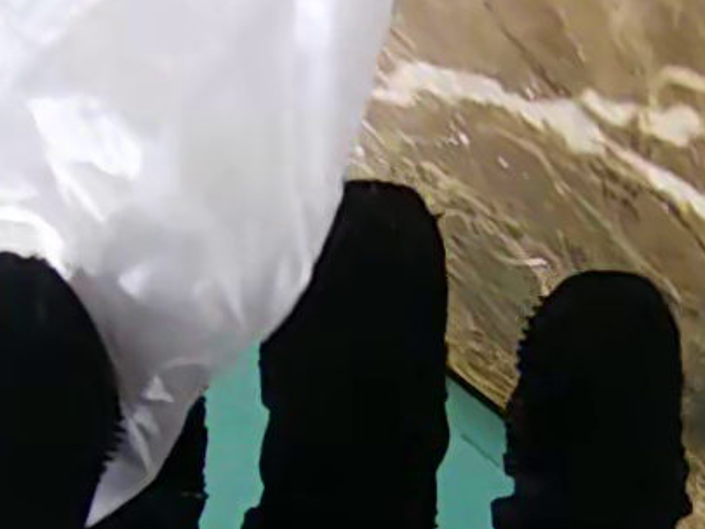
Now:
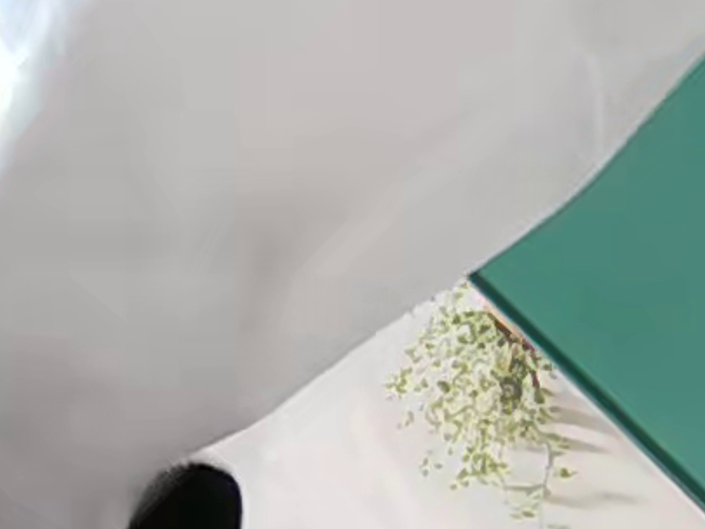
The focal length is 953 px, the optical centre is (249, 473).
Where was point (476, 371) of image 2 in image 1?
out of view
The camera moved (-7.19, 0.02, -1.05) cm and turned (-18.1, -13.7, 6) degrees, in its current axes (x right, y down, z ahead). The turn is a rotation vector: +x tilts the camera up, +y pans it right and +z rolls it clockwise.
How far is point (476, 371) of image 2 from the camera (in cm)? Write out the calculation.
In image 1: out of view, so can't triangulate
Depth by eye: about 75.6 cm
